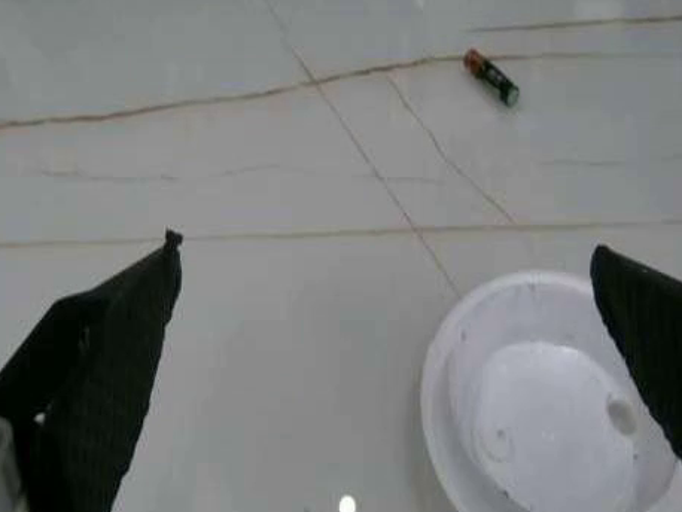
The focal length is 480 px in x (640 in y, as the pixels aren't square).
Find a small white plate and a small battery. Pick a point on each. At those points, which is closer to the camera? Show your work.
Small white plate: pixel (553, 457), depth ≈ 17.8 cm
Small battery: pixel (477, 63), depth ≈ 31.0 cm
Depths: 17.8 < 31.0
Answer: small white plate
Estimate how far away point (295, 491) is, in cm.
18.4
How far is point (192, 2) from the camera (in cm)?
42.8
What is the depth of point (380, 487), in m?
0.181
